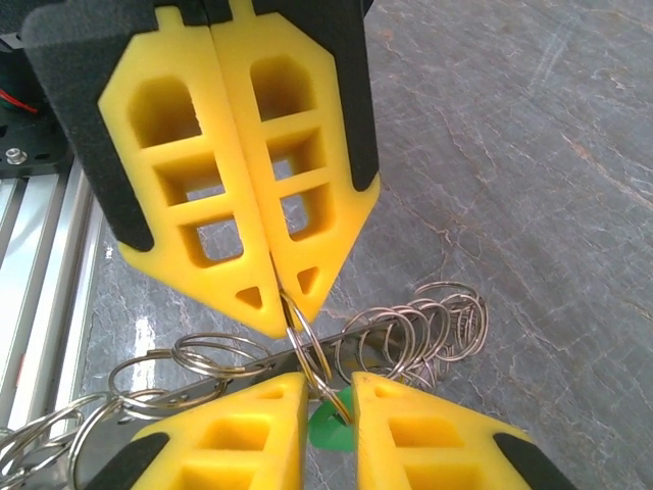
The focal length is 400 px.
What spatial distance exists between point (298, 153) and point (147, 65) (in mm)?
35

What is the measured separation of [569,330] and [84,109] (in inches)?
10.99

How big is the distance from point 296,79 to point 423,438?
7.1cm

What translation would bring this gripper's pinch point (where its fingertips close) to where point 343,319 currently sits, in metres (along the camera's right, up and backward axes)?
(0.008, -0.013, -0.158)

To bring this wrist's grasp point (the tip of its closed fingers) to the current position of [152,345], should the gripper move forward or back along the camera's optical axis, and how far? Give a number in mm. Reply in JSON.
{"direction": "forward", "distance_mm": 144}

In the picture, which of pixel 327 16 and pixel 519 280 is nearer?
pixel 327 16

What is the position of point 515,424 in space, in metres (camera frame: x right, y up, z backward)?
(0.102, -0.101, -0.219)

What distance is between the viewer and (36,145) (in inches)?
12.48

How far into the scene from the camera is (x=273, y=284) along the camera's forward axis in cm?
8.4

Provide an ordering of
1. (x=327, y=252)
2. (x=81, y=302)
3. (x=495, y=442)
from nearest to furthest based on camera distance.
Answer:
1. (x=495, y=442)
2. (x=327, y=252)
3. (x=81, y=302)

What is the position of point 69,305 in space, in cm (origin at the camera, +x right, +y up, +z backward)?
(-16.6, -4.1, -25.2)

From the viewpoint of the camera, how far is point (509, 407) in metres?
0.223

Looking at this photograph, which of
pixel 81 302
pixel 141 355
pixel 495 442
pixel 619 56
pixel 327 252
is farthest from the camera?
pixel 619 56

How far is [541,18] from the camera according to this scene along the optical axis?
478 mm

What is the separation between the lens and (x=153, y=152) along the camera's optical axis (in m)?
0.068

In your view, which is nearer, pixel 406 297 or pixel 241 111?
pixel 241 111

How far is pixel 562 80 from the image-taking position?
1.333ft

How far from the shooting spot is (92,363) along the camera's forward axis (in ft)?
0.756

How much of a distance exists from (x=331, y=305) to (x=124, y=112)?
0.203 metres

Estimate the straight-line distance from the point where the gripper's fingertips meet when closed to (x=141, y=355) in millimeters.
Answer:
180

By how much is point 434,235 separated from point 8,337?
28.2 centimetres

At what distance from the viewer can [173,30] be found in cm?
6.3

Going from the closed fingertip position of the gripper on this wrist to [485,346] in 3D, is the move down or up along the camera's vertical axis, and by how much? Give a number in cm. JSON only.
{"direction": "down", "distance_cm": 2.9}

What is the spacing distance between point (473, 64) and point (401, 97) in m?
0.102

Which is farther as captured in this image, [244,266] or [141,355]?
[141,355]

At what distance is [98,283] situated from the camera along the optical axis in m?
0.260

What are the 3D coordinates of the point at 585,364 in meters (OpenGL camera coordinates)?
(0.154, -0.074, -0.239)
